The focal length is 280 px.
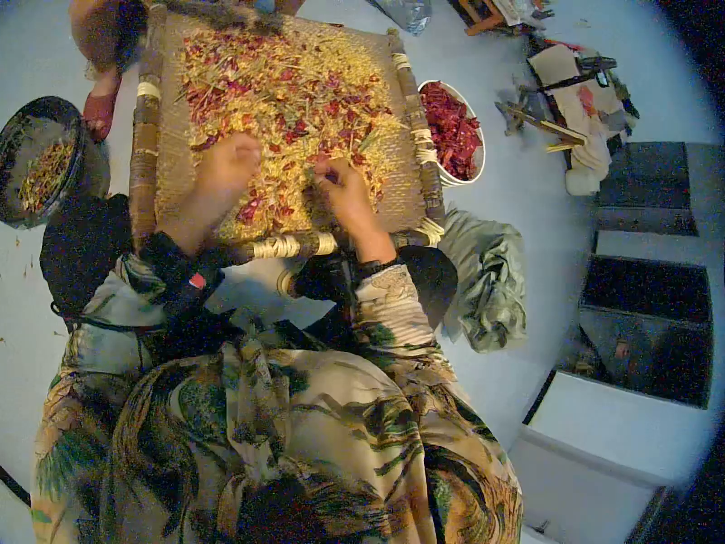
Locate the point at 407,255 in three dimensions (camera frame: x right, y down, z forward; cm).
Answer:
(8.3, -2.9, 50.7)

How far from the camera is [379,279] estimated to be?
374 mm

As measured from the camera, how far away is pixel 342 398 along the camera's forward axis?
0.209 metres

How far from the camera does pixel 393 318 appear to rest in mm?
363

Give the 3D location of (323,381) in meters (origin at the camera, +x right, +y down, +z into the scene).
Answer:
(-0.031, 0.093, 0.221)

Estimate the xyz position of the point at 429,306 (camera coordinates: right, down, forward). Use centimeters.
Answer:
(12.1, 6.2, 49.0)

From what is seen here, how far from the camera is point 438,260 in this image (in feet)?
1.682

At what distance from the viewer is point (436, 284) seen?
1.639 feet

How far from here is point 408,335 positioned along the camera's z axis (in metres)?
0.361

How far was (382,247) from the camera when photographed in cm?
38.2

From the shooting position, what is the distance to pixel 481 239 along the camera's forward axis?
92.6cm

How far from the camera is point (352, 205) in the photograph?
1.266 feet
